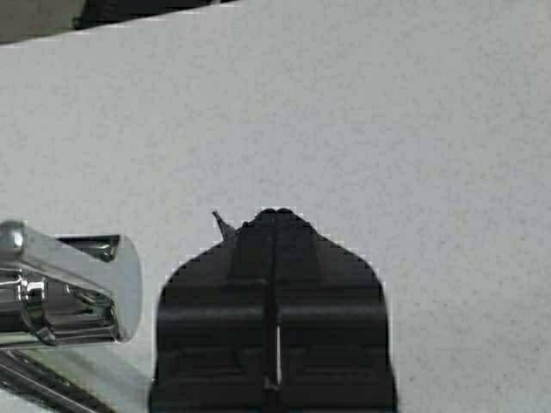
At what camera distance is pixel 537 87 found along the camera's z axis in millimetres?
426

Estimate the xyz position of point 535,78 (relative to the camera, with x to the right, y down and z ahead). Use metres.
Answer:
(0.186, -0.090, 0.431)

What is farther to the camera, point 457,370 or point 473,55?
point 473,55

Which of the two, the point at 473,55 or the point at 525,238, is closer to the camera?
the point at 525,238

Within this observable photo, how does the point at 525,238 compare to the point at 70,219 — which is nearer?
the point at 525,238

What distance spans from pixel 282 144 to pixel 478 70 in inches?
6.72

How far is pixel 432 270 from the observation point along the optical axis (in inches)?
14.14

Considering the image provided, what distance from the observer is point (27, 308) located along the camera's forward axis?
0.566 feet

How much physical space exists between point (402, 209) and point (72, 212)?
27.3 cm

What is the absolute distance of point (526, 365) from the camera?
313 millimetres

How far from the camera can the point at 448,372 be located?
0.32 meters

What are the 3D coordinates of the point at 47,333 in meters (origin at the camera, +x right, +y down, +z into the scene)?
(-0.080, 0.045, 0.177)

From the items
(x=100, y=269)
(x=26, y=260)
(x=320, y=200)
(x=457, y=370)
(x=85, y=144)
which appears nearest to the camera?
(x=26, y=260)

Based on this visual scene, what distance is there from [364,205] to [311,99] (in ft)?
0.40

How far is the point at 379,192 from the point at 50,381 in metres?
0.25

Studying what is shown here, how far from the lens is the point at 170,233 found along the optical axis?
427 mm

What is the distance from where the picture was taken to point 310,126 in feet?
1.50

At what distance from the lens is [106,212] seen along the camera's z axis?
45.5 cm

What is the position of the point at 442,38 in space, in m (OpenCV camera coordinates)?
(0.126, -0.136, 0.483)

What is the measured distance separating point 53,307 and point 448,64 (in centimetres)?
38.1

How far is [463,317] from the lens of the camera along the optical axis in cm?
33.7

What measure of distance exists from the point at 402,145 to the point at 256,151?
0.12m

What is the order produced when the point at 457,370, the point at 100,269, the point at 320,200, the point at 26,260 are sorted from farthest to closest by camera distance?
the point at 320,200
the point at 457,370
the point at 100,269
the point at 26,260
